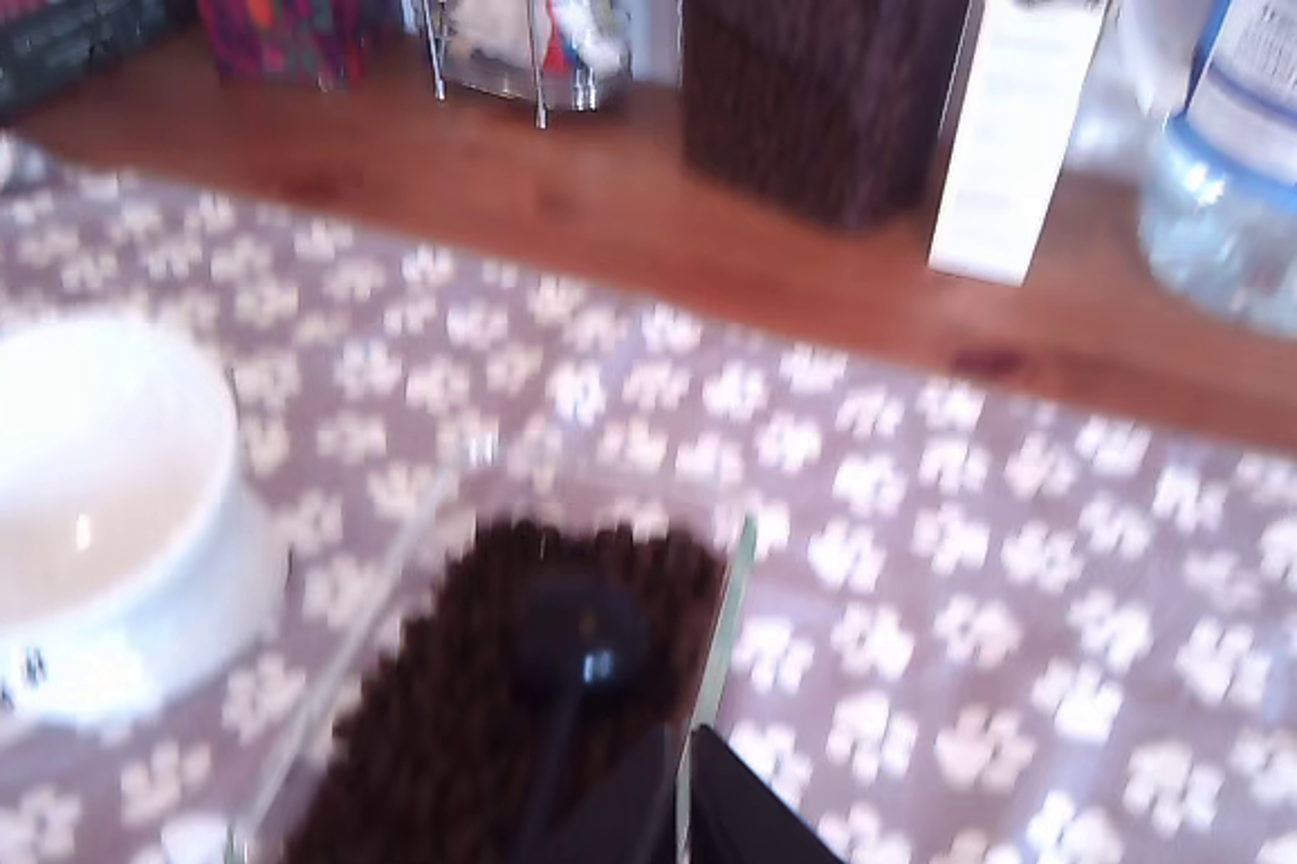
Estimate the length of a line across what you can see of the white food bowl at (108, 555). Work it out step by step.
Real span ≈ 14.5 cm
Opposite edges: (106, 314), (113, 714)
Span in pixels = √((113 - 106)² + (714 - 314)²) = 400 px
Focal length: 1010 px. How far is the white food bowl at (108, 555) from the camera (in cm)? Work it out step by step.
Distance from the camera = focal length × real span / span in pixels = 1010 × 14.5 / 400 = 36.6 cm
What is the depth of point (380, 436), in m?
0.465
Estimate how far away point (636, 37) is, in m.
0.687
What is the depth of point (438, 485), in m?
0.389
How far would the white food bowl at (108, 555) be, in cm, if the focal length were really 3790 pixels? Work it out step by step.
Distance from the camera = focal length × real span / span in pixels = 3790 × 14.5 / 400 = 137.4 cm
